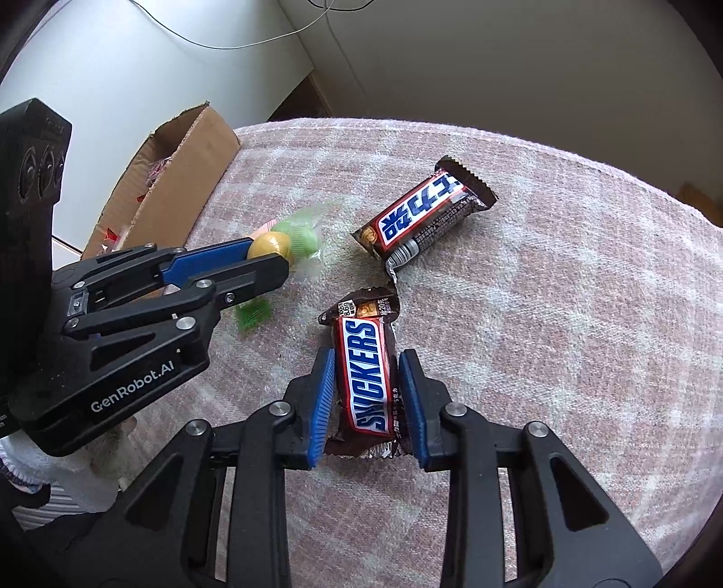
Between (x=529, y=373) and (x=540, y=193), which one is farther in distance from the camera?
(x=540, y=193)

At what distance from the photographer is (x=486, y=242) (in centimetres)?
13.7

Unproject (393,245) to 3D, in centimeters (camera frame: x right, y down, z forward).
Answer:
(1.4, -1.9, 13.1)

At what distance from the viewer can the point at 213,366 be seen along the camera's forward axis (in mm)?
166

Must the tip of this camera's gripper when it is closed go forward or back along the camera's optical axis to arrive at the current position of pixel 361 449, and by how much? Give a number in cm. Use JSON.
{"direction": "back", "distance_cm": 2.9}

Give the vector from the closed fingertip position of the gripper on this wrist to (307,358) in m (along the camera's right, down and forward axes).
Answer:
(-0.031, 0.003, 0.018)

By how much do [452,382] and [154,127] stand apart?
0.504 meters

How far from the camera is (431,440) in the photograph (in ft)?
0.225

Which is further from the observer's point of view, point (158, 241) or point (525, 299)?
point (158, 241)

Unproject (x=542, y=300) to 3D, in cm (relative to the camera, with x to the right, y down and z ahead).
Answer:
(8.9, 0.7, 11.8)

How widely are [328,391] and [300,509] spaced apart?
9.0 centimetres

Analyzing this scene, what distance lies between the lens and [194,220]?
225 millimetres

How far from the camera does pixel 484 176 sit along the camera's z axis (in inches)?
5.94

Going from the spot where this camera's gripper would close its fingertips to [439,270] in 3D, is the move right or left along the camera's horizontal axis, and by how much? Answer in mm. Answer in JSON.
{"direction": "right", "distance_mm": 39}

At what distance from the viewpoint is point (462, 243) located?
0.465 ft

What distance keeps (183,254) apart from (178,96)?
406 millimetres

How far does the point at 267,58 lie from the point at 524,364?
2.160ft

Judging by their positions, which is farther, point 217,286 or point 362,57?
point 362,57

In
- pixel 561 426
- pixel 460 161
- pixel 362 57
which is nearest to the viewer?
pixel 561 426

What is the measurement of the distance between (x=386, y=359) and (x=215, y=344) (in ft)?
0.412

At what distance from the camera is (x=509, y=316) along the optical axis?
122 millimetres

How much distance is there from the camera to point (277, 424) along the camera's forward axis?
0.070 meters

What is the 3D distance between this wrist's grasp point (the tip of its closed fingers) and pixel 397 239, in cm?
6.0

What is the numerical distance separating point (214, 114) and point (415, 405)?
11.01 inches

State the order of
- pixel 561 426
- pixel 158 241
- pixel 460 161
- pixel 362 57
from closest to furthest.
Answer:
pixel 561 426 → pixel 460 161 → pixel 158 241 → pixel 362 57

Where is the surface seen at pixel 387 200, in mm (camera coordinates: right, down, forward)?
(15, -52, 165)

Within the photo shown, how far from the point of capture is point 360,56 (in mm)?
445
